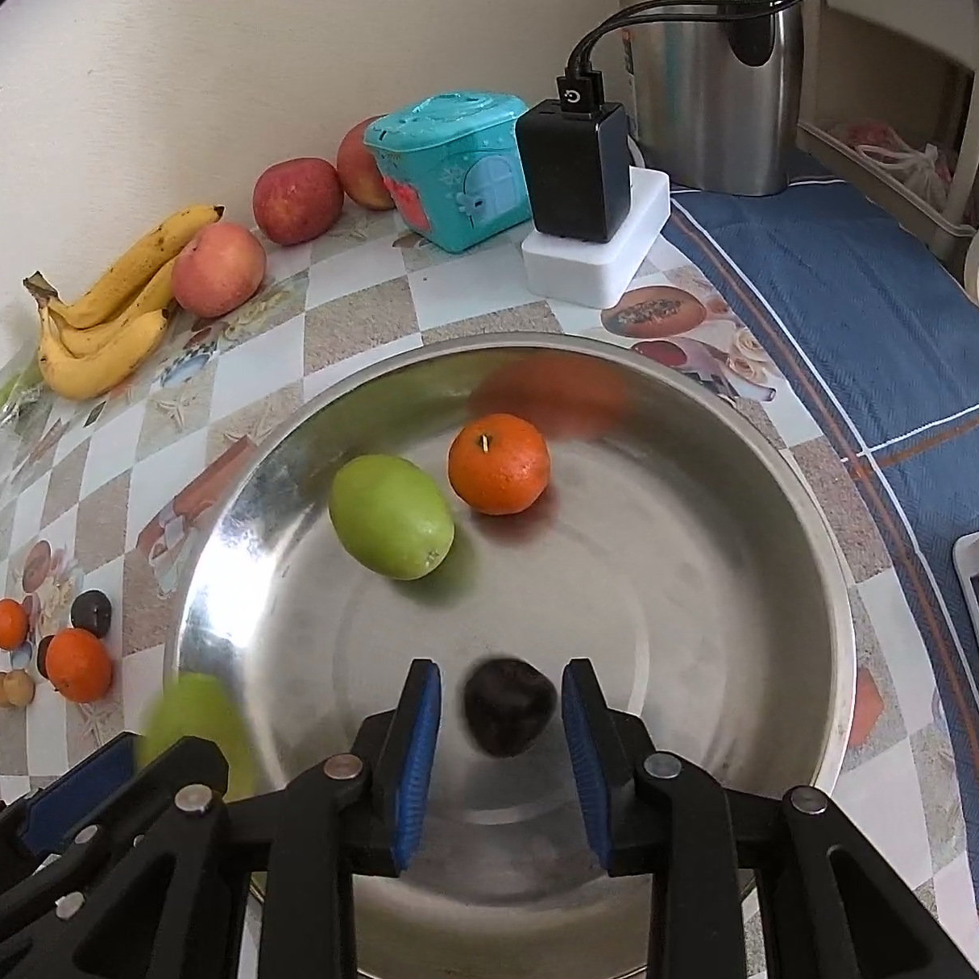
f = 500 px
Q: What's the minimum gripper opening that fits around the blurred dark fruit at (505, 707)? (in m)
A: About 0.032 metres, judging by the image.
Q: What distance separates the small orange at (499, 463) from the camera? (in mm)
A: The small orange at (499, 463) sits about 162 millimetres away.
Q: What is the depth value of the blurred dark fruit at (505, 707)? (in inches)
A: 6.2 inches.
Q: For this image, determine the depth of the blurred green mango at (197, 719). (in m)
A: 0.121 metres, roughly.
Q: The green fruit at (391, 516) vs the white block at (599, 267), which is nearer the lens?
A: Closer: the green fruit
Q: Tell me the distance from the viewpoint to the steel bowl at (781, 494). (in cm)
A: 13.5 centimetres or so.
